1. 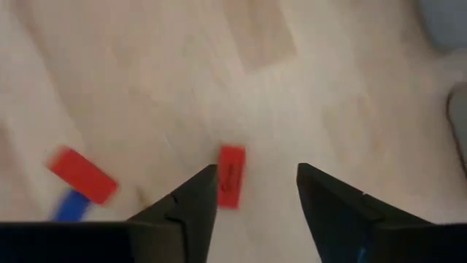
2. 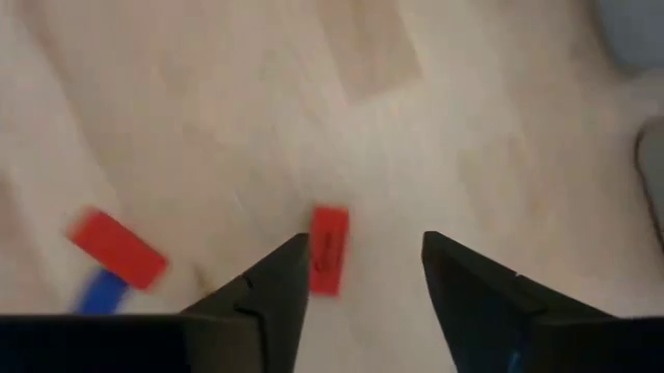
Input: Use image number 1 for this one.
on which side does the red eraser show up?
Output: left
